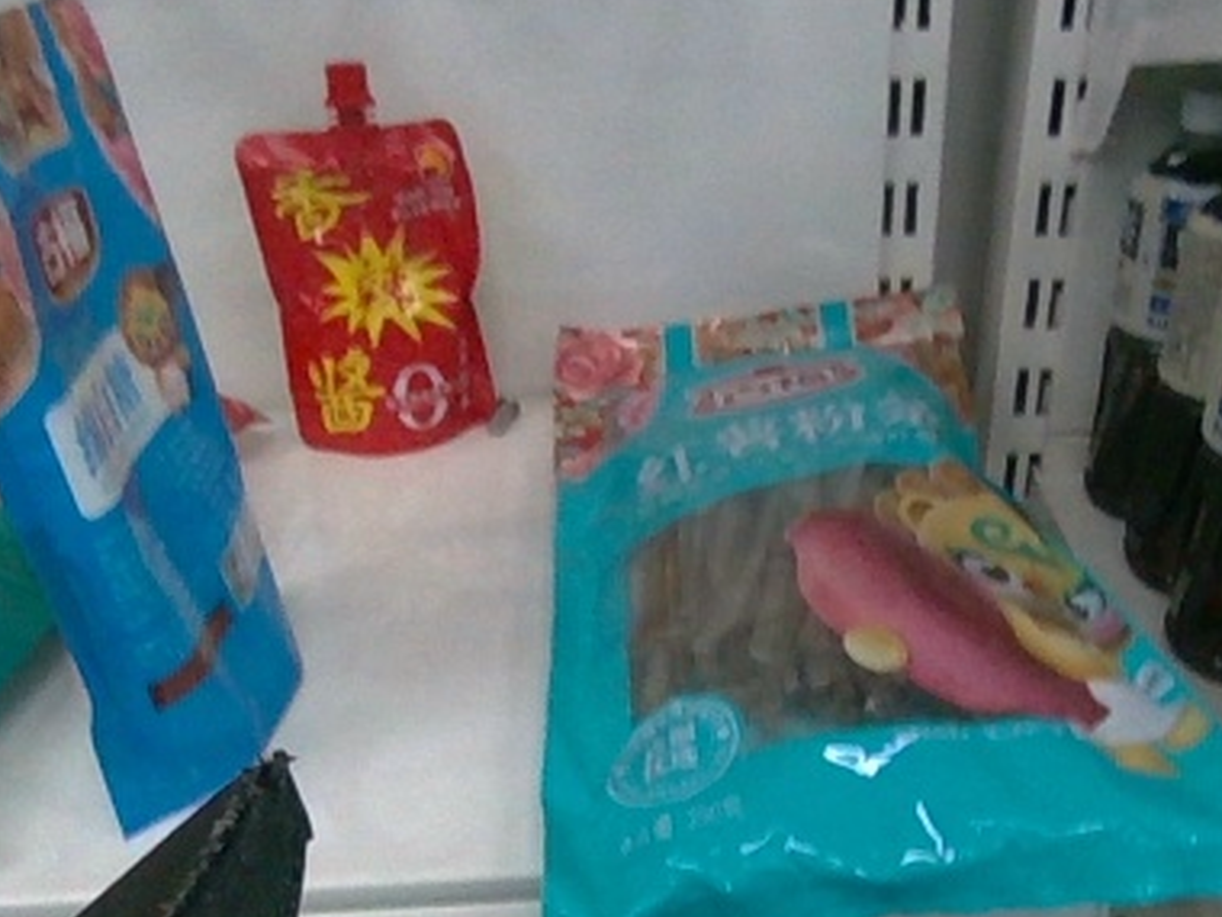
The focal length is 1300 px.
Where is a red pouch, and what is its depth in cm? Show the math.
Location: (364, 207)
Edges: (329, 66), (417, 448)
Apparent size = √((417 - 329)² + (448 - 66)²) = 392 px
Physical size ≈ 17.5 cm
Distance = focal length · physical size / apparent size = 1300 · 17.5 / 392 = 58.0 cm
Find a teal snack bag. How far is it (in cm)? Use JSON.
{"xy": [850, 696], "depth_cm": 37.6}
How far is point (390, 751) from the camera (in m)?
0.423
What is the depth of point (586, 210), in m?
0.626
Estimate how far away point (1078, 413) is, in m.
0.695
